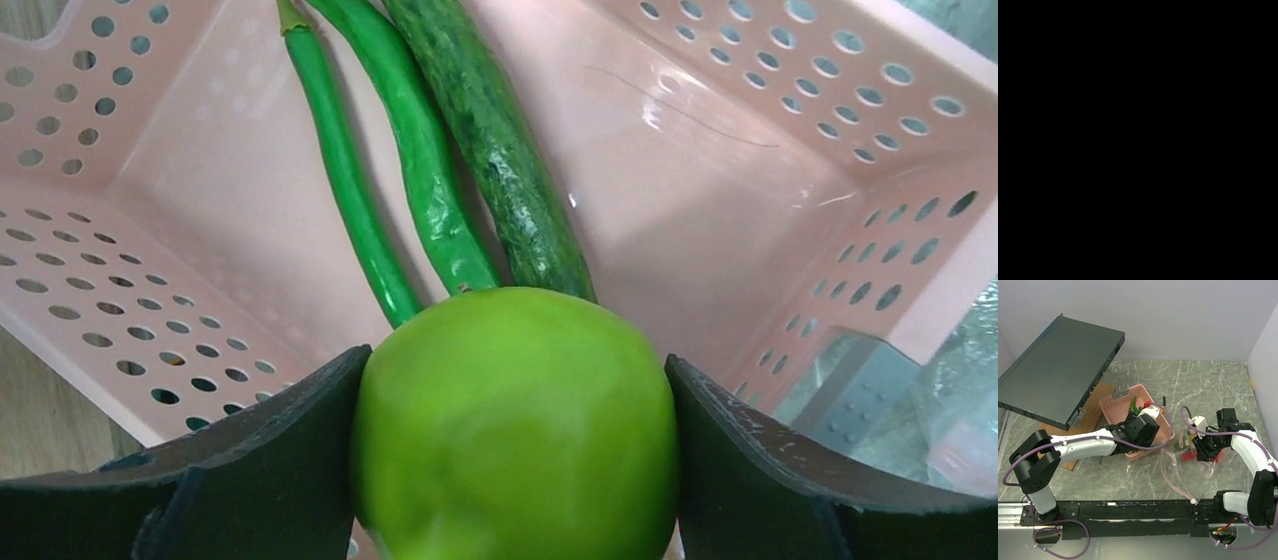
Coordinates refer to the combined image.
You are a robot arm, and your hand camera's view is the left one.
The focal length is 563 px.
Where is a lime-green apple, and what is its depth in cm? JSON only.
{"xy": [515, 440], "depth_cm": 9.8}
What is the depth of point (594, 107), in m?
0.220
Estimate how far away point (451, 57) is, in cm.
19.5
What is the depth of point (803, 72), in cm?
16.9
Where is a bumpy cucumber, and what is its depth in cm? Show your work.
Position in the image: (500, 141)
Edges: (460, 155), (527, 124)
Apparent size = sqrt((527 - 460)^2 + (155 - 124)^2) = 74 px
True size: about 2.6 cm
Depth = focal length * true size / apparent size = 563 * 2.6 / 74 = 19.8 cm
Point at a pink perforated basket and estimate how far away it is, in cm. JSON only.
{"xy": [727, 155], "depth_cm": 21.4}
